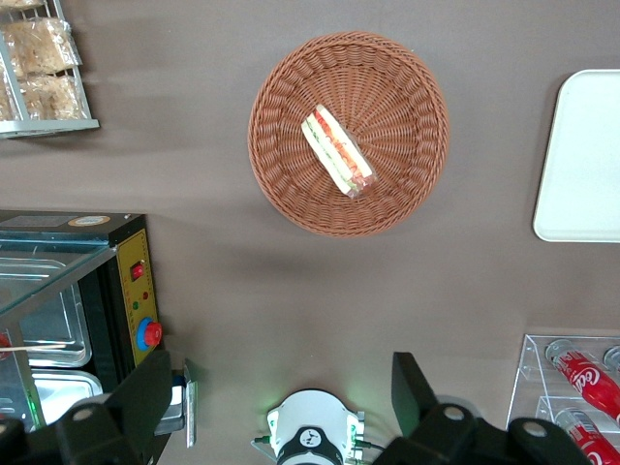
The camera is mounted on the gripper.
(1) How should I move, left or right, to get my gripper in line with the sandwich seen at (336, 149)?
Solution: right
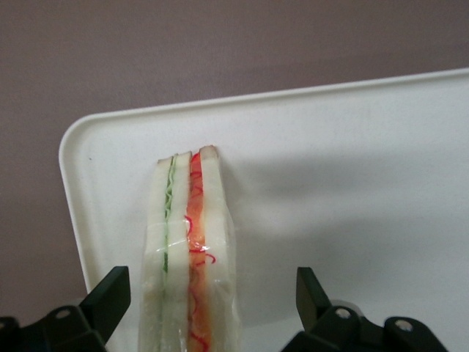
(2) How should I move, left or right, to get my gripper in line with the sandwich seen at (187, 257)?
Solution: left
